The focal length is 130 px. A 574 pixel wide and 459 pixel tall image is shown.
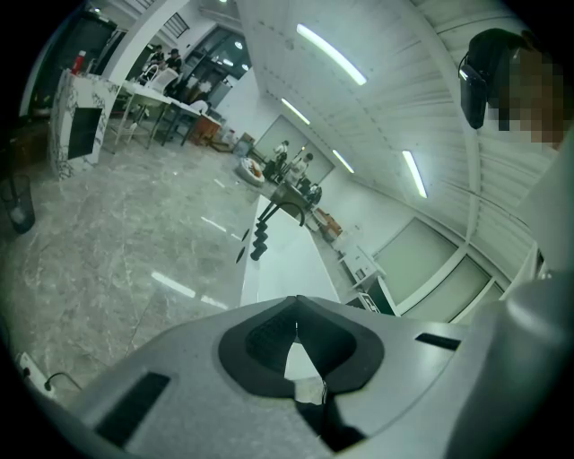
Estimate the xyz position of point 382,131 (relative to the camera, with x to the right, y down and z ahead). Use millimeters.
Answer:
(1873, -2039, 2114)

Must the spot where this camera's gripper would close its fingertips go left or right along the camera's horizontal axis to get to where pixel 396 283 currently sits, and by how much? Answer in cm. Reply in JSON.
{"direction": "right", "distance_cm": 261.3}

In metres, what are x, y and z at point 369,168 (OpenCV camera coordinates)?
(2.629, -2.086, 3.951)

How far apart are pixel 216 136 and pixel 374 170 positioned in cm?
588.9

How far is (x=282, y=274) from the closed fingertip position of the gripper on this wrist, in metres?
1.36

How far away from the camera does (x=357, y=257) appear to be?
11.395 feet

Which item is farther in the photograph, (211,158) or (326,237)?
(326,237)

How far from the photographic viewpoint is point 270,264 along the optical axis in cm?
142.4

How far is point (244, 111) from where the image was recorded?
14.449ft

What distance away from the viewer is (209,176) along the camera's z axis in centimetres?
213.8

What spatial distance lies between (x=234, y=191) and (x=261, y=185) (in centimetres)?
144.4

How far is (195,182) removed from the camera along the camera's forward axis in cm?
168.9

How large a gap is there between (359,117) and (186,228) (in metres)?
3.68

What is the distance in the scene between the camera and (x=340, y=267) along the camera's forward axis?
364.5 centimetres

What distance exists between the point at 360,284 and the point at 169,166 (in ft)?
14.60

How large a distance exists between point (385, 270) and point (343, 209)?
303.8cm

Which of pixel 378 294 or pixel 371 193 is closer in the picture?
pixel 378 294

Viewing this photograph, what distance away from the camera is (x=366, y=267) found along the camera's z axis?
3.12 m

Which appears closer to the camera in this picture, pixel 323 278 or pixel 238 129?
pixel 323 278

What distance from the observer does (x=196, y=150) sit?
255.6 centimetres

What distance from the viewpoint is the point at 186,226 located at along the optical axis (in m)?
1.12

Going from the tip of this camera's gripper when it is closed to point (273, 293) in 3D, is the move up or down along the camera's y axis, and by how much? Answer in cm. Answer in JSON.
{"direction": "down", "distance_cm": 51.3}

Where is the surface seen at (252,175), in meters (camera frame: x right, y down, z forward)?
(-1.016, -1.451, 3.359)

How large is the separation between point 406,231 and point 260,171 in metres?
4.54

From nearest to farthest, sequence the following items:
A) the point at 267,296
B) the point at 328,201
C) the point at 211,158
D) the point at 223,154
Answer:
the point at 267,296, the point at 211,158, the point at 223,154, the point at 328,201

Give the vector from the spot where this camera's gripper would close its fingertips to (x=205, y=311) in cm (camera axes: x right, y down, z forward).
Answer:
(-57.6, 48.9, 63.1)

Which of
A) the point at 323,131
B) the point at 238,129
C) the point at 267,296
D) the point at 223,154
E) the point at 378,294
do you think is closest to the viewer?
the point at 267,296
